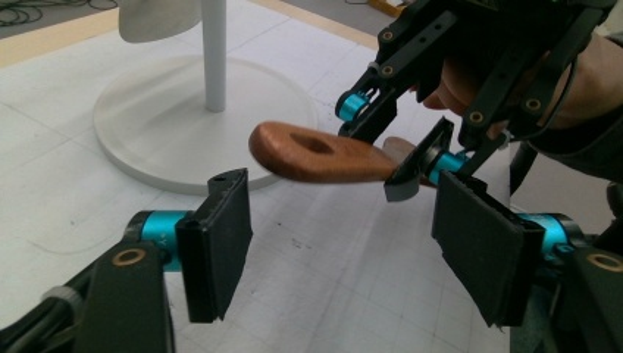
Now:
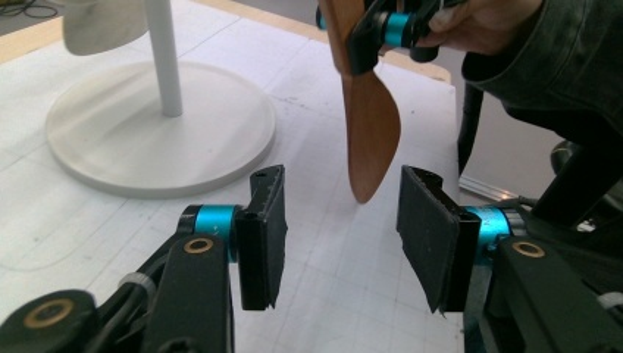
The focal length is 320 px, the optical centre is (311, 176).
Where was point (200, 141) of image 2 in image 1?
[240, 139]
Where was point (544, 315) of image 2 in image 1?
on the gripper
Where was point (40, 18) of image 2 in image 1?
[101, 9]
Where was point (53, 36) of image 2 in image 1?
[110, 25]
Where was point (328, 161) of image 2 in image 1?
hidden
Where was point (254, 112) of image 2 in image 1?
[297, 114]
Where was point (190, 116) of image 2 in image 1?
[232, 113]
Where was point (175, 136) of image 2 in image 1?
[216, 131]
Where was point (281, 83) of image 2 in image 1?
[325, 86]
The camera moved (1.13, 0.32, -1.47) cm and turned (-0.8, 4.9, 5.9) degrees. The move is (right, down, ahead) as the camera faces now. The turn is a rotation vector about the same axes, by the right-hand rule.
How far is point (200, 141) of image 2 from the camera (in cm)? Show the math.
Match in image 1: (240, 139)
Lens distortion: small
Without the rotation = (240, 139) rotated by (0.8, -4.9, -5.9) degrees = (207, 143)
Parallax in x = 207 − 200 = 7 px, too small to triangulate
Depth by eye ≈ 29.8 cm
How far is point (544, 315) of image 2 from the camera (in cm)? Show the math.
Match in image 1: it moves with the camera, so can't triangulate
Depth by eye ≈ 5.2 cm
